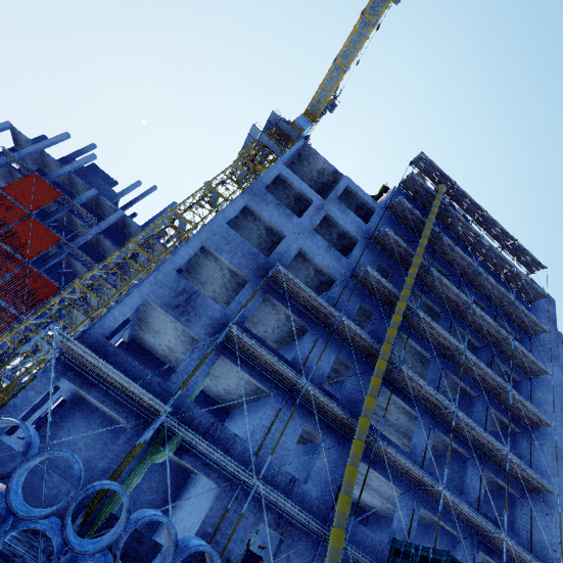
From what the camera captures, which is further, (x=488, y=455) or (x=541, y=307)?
(x=541, y=307)

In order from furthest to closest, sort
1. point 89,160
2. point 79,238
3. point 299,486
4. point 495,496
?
1. point 89,160
2. point 79,238
3. point 495,496
4. point 299,486

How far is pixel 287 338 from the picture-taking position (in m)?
19.9

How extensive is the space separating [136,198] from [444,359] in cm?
4933

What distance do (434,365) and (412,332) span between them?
2386 mm

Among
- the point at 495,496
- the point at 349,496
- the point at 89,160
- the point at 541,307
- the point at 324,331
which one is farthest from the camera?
the point at 89,160

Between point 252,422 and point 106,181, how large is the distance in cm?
4916

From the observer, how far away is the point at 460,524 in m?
15.9

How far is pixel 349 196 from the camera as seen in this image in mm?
25140

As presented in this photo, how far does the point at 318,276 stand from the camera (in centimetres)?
2090

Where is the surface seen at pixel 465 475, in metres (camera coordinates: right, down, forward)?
(10.49, 11.04, 18.08)

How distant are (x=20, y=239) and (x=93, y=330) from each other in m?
28.5

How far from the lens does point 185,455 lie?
12289mm

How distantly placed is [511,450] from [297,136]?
37.3m

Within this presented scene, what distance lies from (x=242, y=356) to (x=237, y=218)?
973cm

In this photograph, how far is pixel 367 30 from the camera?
36.5 m

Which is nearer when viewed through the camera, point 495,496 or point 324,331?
point 324,331

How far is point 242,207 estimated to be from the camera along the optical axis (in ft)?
61.7

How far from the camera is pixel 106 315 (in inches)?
520

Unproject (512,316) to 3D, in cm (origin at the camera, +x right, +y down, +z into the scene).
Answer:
(1853, 278, 2518)

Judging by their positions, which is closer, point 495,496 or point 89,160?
point 495,496

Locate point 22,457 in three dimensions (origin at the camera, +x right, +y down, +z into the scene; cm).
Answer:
(-524, 358, 699)

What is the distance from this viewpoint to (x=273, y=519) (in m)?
12.6
